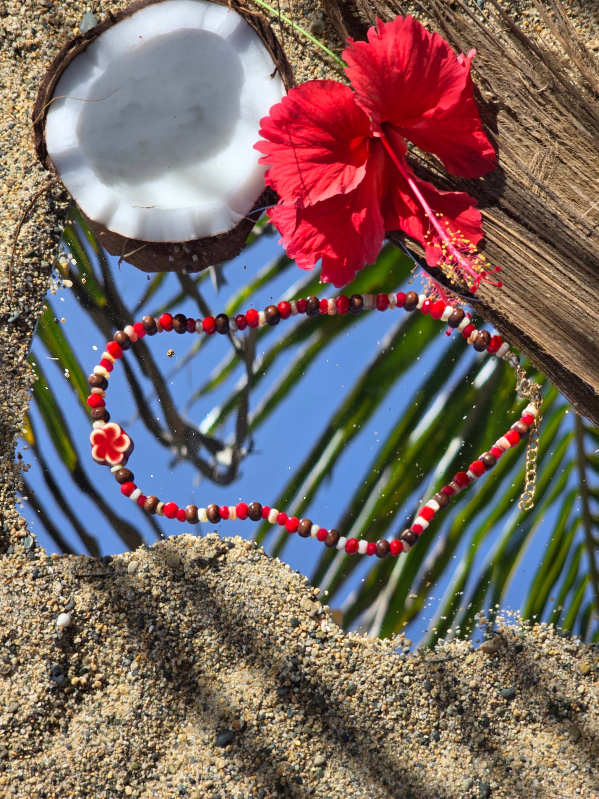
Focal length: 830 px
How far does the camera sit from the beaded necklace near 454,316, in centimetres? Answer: 35.9
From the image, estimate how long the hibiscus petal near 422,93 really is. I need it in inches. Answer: 2.6
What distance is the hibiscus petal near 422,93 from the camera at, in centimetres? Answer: 29.7
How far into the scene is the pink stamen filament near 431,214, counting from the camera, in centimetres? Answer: 30.5
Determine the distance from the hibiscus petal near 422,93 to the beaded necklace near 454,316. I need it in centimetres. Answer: 9.9
